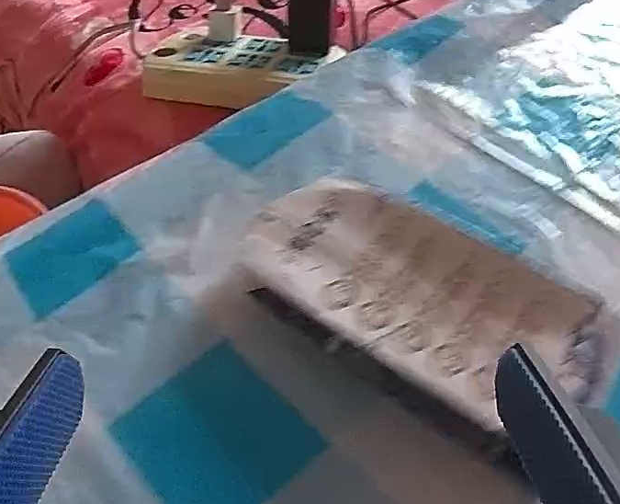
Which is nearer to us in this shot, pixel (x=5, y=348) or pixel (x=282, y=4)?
Pixel (x=5, y=348).
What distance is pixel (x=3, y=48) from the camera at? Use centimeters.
Around 70.4 cm.
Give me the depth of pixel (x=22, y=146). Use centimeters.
Around 50.3 cm.
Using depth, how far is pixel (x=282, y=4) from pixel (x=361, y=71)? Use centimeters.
Around 35.8 cm.
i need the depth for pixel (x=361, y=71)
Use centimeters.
Around 29.0 cm.
